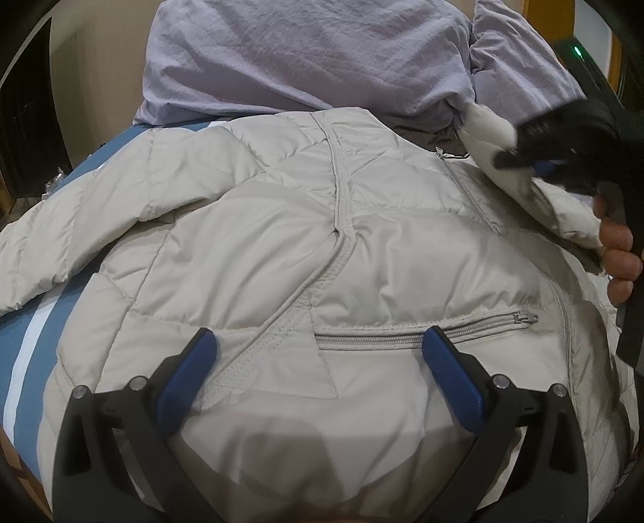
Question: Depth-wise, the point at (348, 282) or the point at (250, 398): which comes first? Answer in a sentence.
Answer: Comparing the point at (348, 282) and the point at (250, 398), the smaller distance from the camera belongs to the point at (250, 398).

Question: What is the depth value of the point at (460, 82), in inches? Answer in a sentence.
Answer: Looking through the camera, the point at (460, 82) is about 10.7 inches away.

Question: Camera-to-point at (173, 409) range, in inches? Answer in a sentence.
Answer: The distance between the lens and the point at (173, 409) is 2.4 inches.

